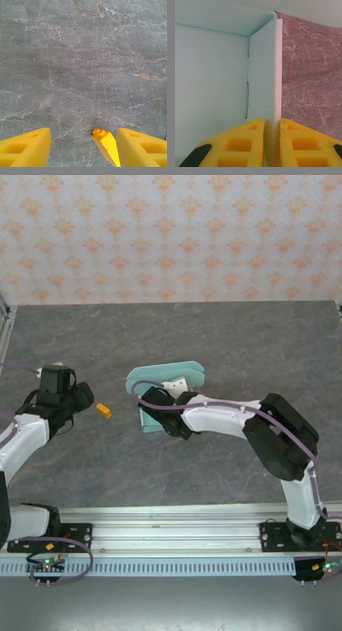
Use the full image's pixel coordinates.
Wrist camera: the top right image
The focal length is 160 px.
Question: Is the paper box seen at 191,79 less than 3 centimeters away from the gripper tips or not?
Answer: no

